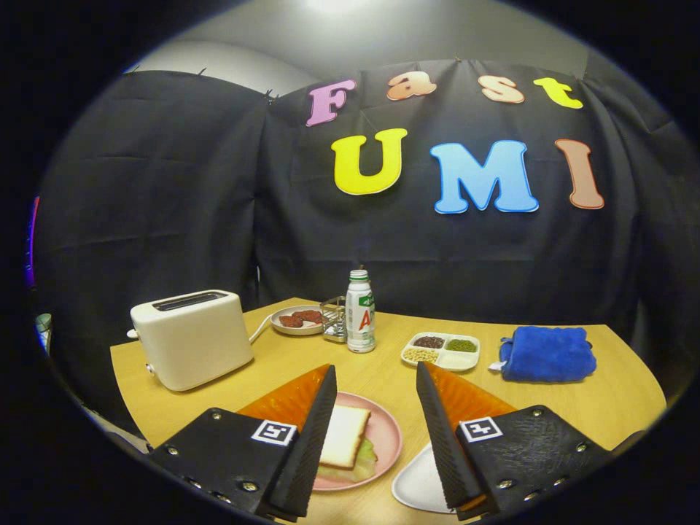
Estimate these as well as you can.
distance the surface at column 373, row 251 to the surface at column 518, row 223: 51.4 cm.
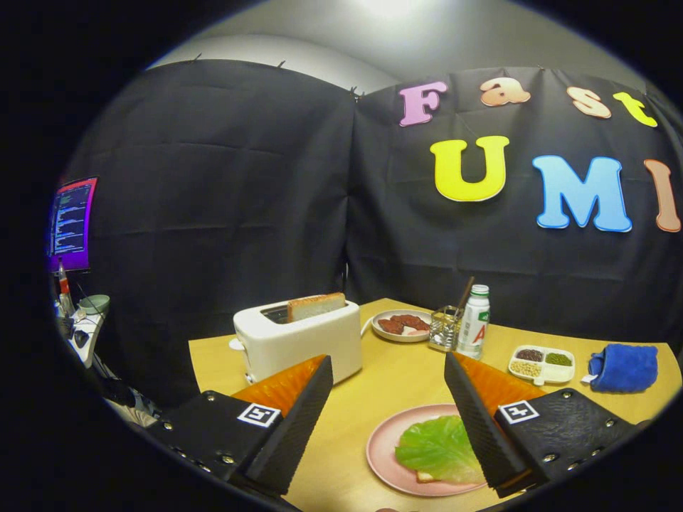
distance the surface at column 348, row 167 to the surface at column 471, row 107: 70.6 cm.
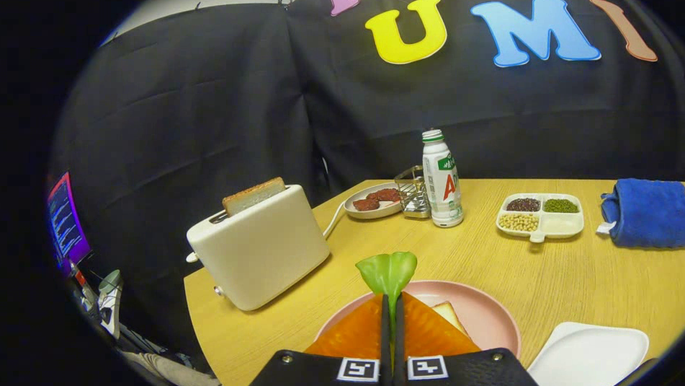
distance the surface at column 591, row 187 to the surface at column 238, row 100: 128.2 cm.
